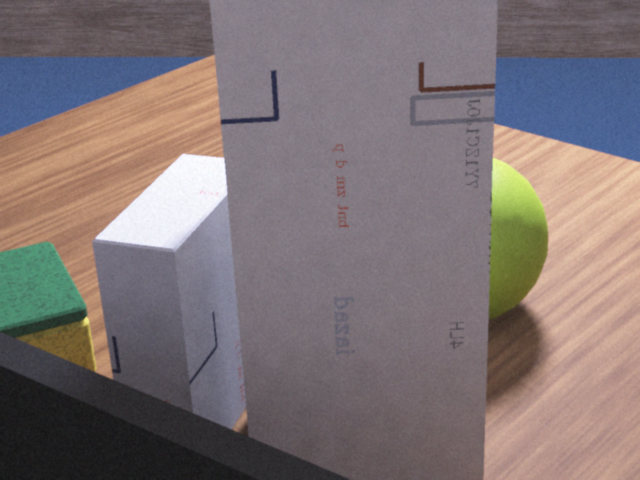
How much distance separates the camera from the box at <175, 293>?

About 35.4 centimeters.

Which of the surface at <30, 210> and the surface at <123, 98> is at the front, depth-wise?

The surface at <30, 210>.

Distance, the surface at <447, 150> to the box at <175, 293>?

About 10.0 centimeters.

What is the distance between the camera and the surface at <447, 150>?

About 30.6 centimeters.

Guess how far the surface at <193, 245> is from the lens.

About 36.0 centimeters.

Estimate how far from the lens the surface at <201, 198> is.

About 37.7 centimeters.

